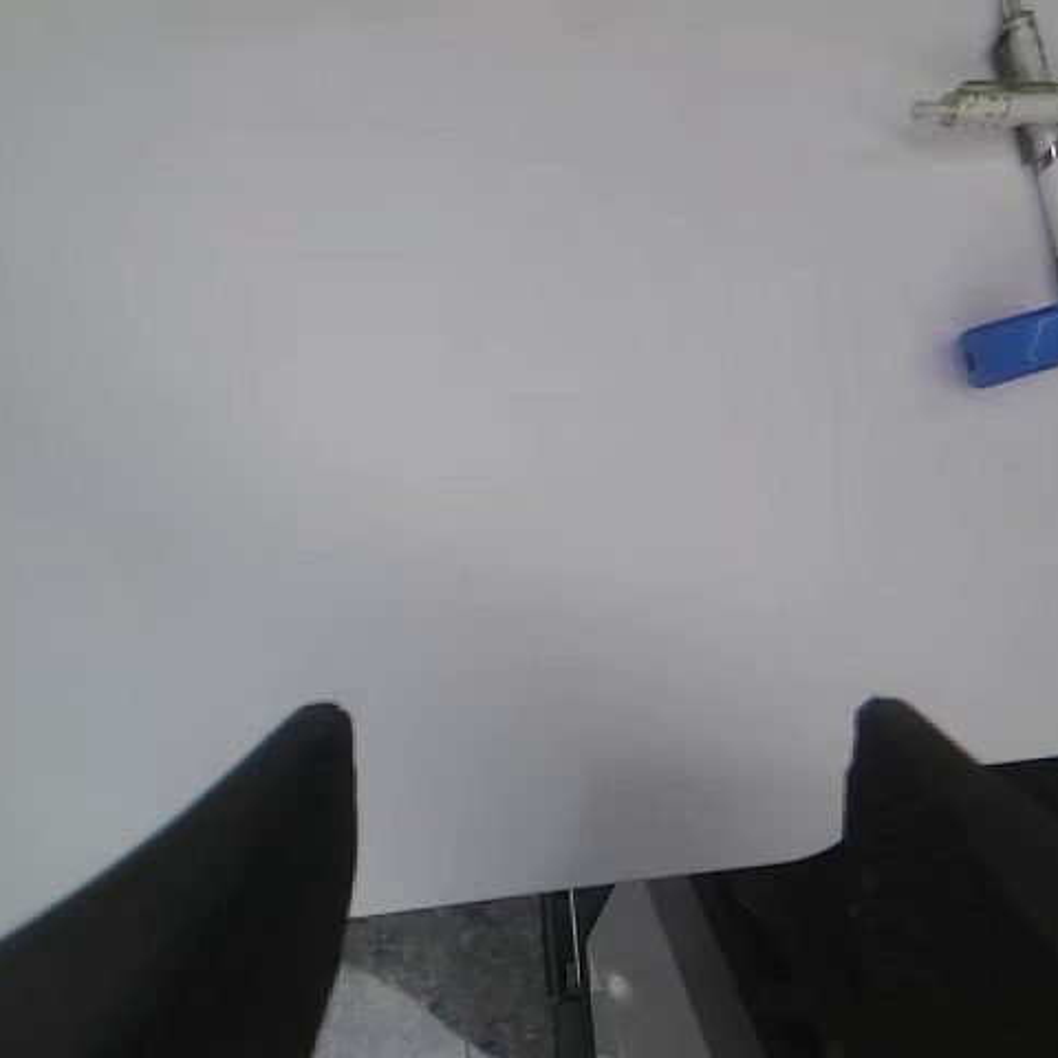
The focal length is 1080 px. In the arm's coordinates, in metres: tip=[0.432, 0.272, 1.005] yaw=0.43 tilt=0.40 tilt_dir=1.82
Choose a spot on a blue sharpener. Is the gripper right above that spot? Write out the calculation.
Blue sharpener: pixel (1003, 351)
Spot straight below the gripper: (535, 605)
Error right in the picture ≈ 0.146 m
Error up in the picture ≈ 0.084 m
Picture right, in the arm's axes = (cos(yaw), sin(yaw)) = (cos(0.43), sin(0.43)) = (0.909, 0.417)
Picture up, in the arm's axes = (-sin(yaw), cos(yaw)) = (-0.417, 0.909)
Move = error right · picture right + error up · picture up = 0.146 · (0.909, 0.417) + 0.084 · (-0.417, 0.909) = (0.098, 0.137) m
New position = tip + move = (0.432, 0.272) + (0.098, 0.137) = (0.530, 0.409) m
Distance to move = √(0.098² + 0.137²) = 0.168 m
Lined up (within 0.02 m)? 0.168 ≥ 0.02, so no
